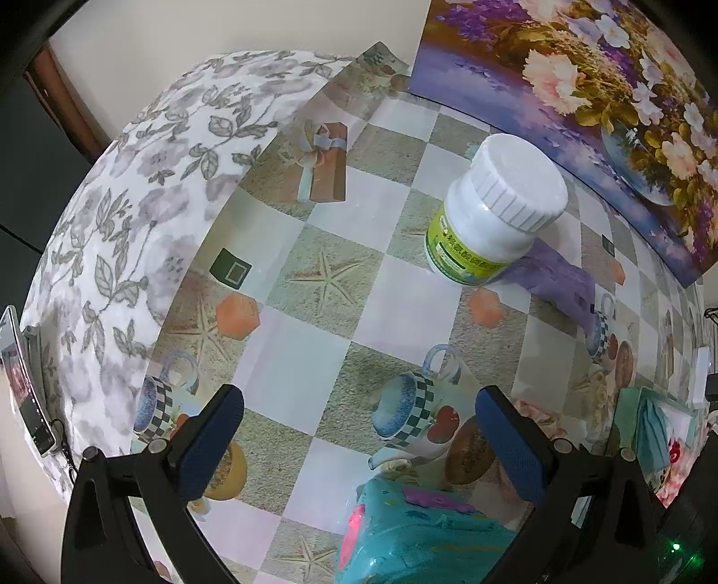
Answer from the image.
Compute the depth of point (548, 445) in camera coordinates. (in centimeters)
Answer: 6.3
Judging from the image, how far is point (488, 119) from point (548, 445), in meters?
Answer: 0.330
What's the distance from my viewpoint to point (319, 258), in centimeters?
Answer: 18.9
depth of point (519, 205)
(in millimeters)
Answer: 97
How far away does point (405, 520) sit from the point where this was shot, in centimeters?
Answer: 8.9
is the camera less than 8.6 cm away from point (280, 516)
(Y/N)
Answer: N
